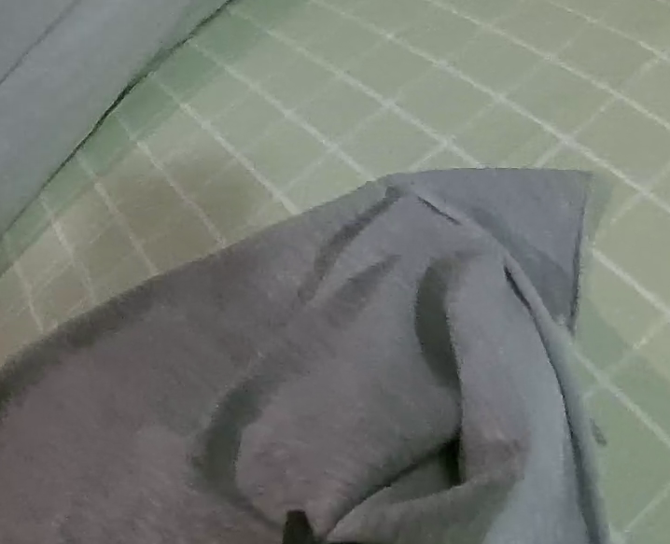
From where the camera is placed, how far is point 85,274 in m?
0.397

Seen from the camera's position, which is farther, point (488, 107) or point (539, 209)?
point (488, 107)

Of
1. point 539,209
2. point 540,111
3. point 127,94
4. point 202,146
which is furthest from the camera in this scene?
point 127,94

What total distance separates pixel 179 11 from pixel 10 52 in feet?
0.412

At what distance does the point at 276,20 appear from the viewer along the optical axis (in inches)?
18.09

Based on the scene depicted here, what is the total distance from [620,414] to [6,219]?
40.9cm

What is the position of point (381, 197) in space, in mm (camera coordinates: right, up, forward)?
(19, 31, 291)

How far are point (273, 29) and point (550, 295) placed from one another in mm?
288

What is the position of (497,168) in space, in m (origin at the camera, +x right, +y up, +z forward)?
(0.071, 0.046, 0.299)

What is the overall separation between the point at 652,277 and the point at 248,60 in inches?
11.71

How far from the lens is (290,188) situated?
1.193 ft

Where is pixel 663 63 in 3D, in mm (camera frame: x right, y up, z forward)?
(163, 109, 313)

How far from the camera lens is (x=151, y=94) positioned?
0.472m

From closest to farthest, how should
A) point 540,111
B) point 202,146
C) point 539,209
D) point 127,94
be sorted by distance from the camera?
point 539,209 → point 540,111 → point 202,146 → point 127,94

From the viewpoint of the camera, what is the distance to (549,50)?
346mm

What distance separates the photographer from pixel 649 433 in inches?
8.94

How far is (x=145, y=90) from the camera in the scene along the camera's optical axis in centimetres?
47.9

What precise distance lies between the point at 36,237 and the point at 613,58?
370 millimetres

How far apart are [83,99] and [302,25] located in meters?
0.152

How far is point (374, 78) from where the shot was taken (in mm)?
385

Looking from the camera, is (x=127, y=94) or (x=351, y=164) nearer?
(x=351, y=164)

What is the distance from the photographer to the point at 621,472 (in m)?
0.223

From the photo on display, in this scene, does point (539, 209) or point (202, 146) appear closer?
point (539, 209)
